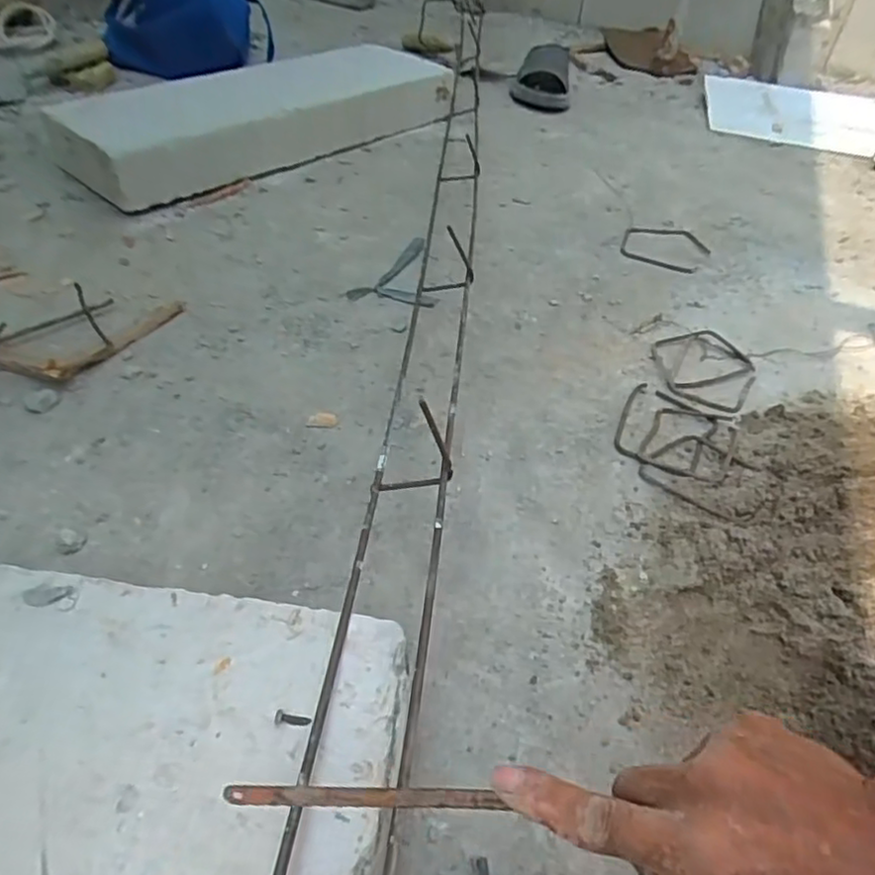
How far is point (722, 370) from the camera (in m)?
0.683
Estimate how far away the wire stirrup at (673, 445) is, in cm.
61.0
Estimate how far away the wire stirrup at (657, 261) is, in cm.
86.8
